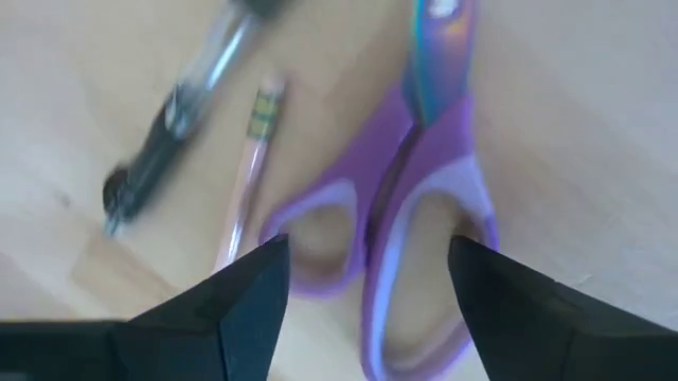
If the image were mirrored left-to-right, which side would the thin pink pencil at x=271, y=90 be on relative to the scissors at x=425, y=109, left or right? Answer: right
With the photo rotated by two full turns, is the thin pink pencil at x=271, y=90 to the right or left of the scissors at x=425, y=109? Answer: left
